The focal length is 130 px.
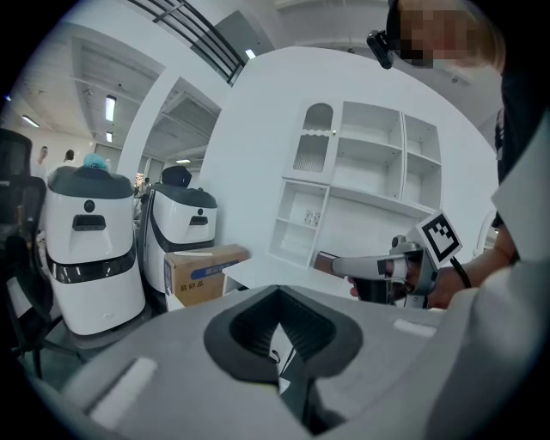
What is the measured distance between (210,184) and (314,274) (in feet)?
4.731

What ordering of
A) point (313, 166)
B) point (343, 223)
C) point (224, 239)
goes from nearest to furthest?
1. point (313, 166)
2. point (343, 223)
3. point (224, 239)

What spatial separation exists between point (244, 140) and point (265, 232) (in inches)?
39.18

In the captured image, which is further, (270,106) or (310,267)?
(270,106)

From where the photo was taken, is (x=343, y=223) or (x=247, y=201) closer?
(x=343, y=223)

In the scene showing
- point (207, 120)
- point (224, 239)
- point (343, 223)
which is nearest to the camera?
point (343, 223)

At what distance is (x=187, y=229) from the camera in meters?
0.845

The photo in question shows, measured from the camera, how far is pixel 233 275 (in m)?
0.486

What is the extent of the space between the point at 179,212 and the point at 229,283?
622mm

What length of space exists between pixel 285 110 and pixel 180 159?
487.1 cm

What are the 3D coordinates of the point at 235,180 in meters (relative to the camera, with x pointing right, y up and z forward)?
(-0.409, 0.417, 1.240)

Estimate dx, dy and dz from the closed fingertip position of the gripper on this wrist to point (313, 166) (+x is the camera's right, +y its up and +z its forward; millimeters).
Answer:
(205, 379, 594)

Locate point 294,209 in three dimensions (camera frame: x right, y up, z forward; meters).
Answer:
(0.137, 0.101, 0.993)

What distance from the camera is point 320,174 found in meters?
0.679

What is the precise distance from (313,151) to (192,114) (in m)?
2.520

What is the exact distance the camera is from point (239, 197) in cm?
121.2

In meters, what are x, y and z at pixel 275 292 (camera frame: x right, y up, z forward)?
(-0.001, -0.057, 0.098)

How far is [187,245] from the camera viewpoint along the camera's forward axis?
86.2 cm

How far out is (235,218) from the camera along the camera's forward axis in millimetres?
1220

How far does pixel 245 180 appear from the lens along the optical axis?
1.189m

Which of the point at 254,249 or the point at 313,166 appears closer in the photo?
the point at 313,166

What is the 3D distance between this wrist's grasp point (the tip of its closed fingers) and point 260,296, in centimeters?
2.9

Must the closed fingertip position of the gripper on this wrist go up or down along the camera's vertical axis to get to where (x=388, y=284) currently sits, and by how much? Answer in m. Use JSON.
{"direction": "down", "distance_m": 0.037}

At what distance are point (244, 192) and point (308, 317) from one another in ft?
3.972

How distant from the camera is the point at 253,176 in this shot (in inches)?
45.47

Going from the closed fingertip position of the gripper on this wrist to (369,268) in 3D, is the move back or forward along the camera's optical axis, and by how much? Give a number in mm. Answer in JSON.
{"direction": "forward", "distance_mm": 34}

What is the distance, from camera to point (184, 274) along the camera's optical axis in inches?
23.01
